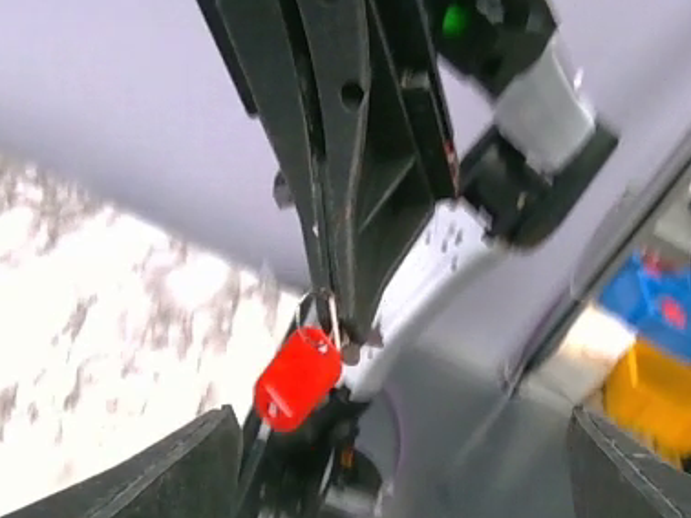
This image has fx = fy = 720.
Q1. Give the depth of the red tag at (304,370) relative to the camera. Answer in cm.
A1. ~23.6 cm

Q2. Tell me the width of the red tag at (304,370) in the real world. Answer in cm.
A2. ~2.1 cm

